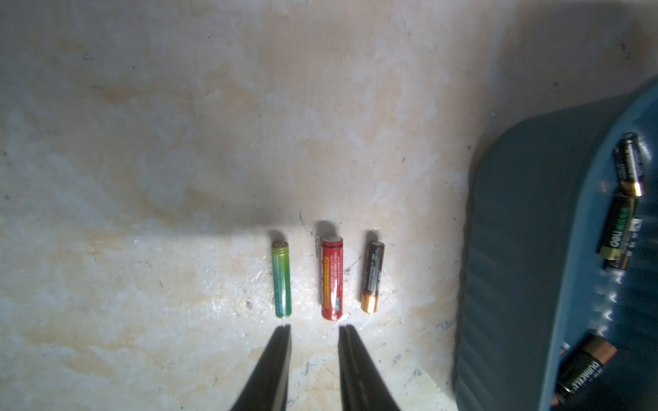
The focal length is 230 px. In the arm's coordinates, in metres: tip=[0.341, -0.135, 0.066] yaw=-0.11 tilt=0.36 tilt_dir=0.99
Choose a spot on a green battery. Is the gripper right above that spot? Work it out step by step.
Green battery: pixel (281, 281)
Where the gripper would land: (307, 278)
Gap right in the picture: about -0.015 m
Gap up in the picture: about 0.003 m
Picture right, in the arm's axes = (cos(yaw), sin(yaw)) = (cos(-0.11), sin(-0.11)) = (0.994, -0.110)
Picture up, in the arm's axes = (-sin(yaw), cos(yaw)) = (0.110, 0.994)
Move = gap right * picture right + gap up * picture up = -0.015 * (0.994, -0.110) + 0.003 * (0.110, 0.994) = (-0.015, 0.005) m
Target = tip + move = (0.341, -0.135) + (-0.015, 0.005) = (0.326, -0.130) m
Length of the move = sqrt((-0.015)^2 + 0.005^2) = 0.016 m
Lined up (within 0.02 m)? 0.016 < 0.02, so yes
